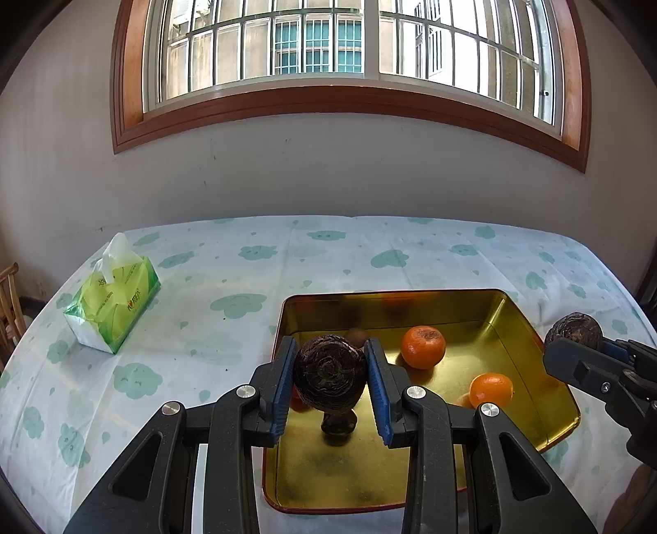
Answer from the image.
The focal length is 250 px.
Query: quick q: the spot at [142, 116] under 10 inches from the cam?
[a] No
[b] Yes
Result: a
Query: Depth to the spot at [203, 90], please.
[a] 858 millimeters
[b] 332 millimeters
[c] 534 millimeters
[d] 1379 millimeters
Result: c
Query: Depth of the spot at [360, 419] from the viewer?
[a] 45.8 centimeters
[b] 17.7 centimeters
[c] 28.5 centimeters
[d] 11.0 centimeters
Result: b
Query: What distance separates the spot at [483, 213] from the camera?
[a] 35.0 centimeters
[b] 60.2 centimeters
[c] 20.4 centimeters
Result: b
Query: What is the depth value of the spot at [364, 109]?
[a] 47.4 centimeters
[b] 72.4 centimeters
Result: a
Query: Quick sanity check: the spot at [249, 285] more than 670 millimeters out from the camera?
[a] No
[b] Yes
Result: a
